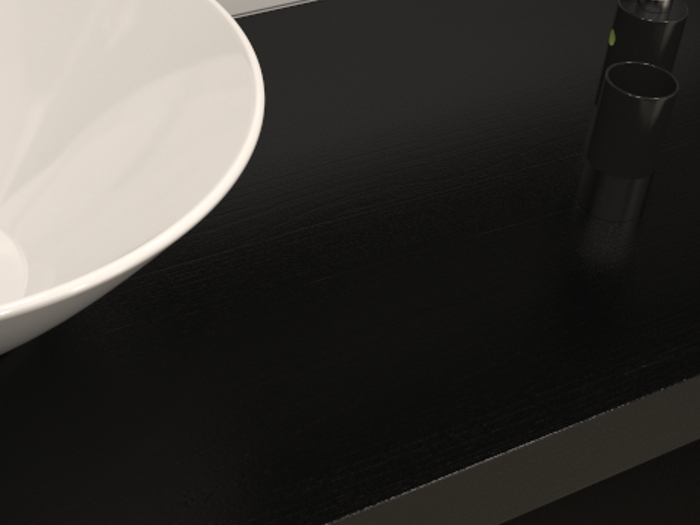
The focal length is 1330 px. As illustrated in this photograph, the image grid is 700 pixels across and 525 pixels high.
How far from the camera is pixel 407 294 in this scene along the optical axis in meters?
1.14

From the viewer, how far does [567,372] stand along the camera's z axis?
1088 mm

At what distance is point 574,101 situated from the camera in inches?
55.4

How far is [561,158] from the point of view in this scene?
1.32 meters

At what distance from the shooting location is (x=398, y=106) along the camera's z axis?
1368 millimetres

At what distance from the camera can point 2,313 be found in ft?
2.47

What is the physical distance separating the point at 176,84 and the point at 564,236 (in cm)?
39

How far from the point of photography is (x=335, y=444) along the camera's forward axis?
3.27 ft

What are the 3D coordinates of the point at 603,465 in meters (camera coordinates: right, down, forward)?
(0.20, 0.16, 1.10)

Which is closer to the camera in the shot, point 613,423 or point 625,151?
point 613,423

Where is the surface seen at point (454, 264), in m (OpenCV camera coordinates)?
(0.09, 0.00, 1.18)

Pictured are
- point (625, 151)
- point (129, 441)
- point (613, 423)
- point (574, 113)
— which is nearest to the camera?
point (129, 441)

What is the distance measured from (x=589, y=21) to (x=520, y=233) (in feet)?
1.41

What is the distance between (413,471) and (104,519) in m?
0.23

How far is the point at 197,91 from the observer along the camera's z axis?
3.37 feet

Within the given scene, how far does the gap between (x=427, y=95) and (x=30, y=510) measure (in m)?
0.66

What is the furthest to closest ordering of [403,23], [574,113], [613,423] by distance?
[403,23] → [574,113] → [613,423]

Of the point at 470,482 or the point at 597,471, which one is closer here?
the point at 470,482

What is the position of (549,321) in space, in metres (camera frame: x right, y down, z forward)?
(0.16, 0.05, 1.13)

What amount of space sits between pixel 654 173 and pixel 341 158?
0.29 metres

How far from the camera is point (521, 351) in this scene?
1.10 m

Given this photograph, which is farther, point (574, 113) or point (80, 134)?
point (574, 113)

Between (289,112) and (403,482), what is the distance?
483mm
